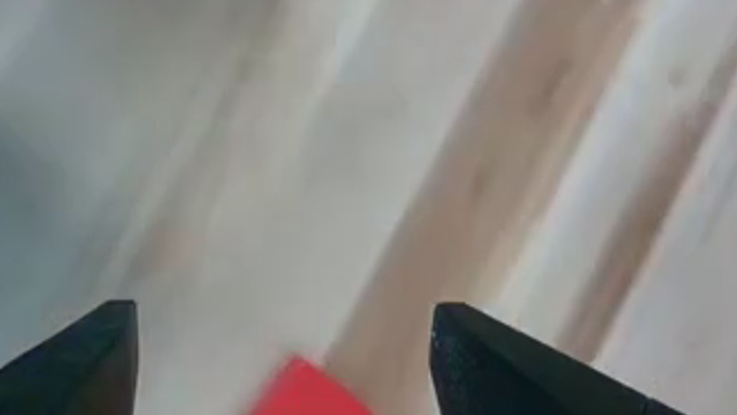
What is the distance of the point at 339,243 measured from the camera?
0.24 m

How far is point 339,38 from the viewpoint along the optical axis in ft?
0.81

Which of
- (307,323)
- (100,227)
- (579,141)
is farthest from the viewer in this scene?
(579,141)

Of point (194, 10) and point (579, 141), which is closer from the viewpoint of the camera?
point (194, 10)

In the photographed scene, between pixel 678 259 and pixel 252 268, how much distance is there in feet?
0.51

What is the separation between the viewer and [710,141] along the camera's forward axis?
297 mm

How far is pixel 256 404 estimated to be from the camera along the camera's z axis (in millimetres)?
234

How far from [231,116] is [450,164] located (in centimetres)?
7.6

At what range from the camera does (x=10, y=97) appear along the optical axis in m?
0.21

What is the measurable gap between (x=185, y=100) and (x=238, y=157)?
0.081 feet

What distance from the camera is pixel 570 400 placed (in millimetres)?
80

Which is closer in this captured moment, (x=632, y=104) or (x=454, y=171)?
(x=454, y=171)

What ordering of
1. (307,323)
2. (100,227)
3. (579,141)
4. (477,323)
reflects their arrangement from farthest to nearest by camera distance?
(579,141) → (307,323) → (100,227) → (477,323)

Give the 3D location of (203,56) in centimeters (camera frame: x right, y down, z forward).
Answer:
(-5.2, -4.8, 23.1)

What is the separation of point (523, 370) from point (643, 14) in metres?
0.23

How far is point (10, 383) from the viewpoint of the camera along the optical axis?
71 mm

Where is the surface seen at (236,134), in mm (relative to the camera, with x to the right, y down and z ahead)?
(-42, -23, 234)

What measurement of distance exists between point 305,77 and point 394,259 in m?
0.07

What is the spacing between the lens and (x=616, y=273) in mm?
282

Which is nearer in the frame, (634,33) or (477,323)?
(477,323)

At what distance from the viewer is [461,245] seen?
0.856 feet

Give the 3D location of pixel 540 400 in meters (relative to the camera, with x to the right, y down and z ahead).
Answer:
(0.018, 0.020, 0.084)

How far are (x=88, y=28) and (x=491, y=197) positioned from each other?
0.472 feet
